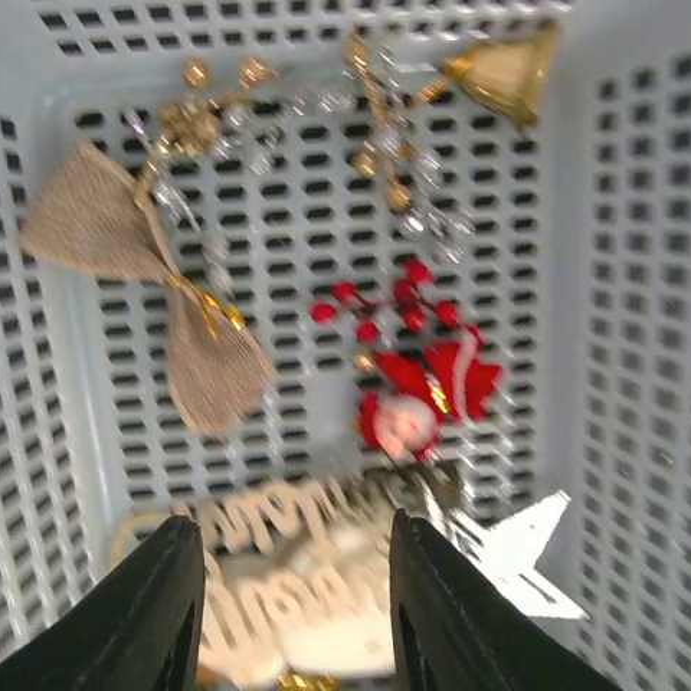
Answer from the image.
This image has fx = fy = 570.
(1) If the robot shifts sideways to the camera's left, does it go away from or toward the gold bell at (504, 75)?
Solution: Away from
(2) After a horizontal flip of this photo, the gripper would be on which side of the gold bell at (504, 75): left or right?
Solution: Right
